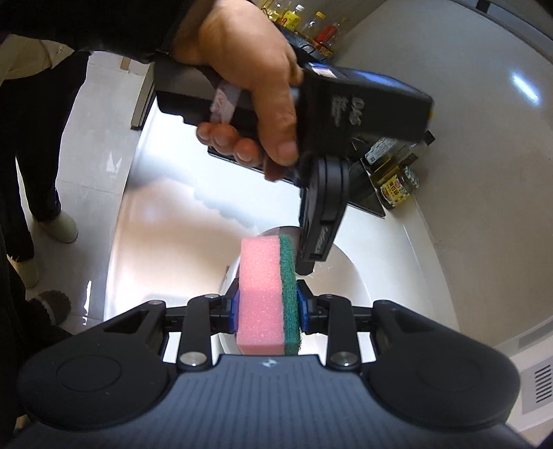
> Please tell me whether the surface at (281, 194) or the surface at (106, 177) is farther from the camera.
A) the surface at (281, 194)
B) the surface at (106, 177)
B
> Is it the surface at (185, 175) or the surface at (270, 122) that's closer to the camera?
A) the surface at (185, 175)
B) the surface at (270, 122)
B
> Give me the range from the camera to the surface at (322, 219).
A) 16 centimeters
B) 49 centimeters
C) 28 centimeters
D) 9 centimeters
A
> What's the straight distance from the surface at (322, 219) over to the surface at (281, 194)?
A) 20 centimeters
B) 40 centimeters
A
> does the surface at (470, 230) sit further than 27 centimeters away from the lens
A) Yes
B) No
A
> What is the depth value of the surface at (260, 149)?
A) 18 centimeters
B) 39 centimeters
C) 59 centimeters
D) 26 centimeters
A
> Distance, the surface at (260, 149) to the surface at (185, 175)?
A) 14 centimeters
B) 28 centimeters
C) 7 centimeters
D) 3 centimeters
A
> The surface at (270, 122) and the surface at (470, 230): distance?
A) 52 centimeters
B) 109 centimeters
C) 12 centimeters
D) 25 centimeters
A
